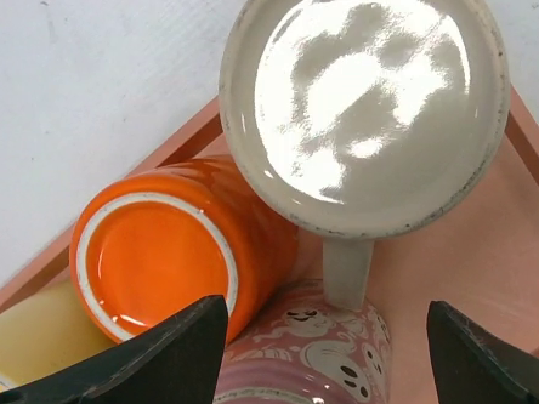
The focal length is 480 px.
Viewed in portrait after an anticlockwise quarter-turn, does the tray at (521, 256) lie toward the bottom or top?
top

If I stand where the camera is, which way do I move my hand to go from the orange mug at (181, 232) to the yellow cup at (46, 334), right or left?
left

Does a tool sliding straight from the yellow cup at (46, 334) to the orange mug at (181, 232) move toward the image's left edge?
no

